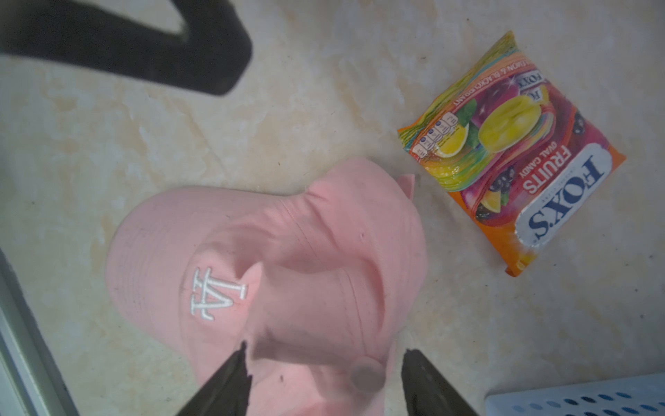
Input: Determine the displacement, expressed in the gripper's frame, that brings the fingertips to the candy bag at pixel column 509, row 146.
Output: 14.2 centimeters to the right, 5.5 centimeters up, 12.8 centimeters forward
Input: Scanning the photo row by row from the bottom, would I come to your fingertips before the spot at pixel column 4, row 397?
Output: no
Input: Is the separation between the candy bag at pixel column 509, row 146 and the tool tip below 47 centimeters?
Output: yes
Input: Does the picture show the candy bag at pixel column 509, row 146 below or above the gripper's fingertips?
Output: above
